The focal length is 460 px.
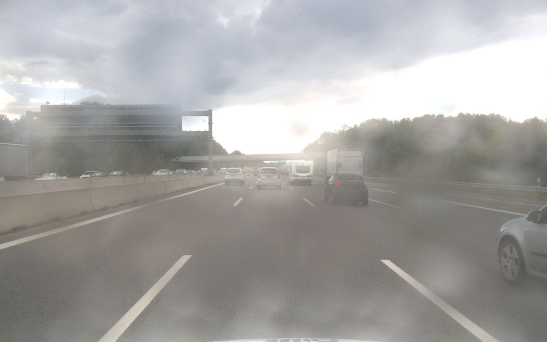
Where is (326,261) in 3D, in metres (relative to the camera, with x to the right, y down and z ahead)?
(0.81, 1.50, 7.75)

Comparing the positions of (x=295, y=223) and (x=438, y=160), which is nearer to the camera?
(x=295, y=223)

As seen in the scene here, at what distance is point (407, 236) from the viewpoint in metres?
11.0

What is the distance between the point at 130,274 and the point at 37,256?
2.41 metres

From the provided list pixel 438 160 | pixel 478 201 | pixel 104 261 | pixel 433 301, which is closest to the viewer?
pixel 433 301

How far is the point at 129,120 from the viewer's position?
2745 inches

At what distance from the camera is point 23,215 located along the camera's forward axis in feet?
38.4

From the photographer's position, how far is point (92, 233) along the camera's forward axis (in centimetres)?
1085

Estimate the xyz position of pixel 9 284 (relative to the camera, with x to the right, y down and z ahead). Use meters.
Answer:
(-3.56, 1.46, 6.09)

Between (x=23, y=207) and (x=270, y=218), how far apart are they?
700cm

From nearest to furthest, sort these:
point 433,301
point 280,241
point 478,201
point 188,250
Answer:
1. point 433,301
2. point 188,250
3. point 280,241
4. point 478,201

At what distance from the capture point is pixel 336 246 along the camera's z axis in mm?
9522

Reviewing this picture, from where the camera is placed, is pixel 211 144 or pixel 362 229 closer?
pixel 362 229

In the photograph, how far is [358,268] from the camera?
24.1 feet

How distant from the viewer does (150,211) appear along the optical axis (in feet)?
54.5

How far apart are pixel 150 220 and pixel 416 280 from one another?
9.21 metres

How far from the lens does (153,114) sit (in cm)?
6881

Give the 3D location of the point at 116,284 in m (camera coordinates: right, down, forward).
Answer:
(-2.15, 1.48, 6.15)

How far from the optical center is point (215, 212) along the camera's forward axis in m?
16.8

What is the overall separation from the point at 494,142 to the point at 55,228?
51.6 m

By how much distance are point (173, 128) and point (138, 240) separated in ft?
206

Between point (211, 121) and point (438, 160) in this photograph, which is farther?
point (438, 160)

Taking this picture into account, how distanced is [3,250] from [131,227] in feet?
12.5
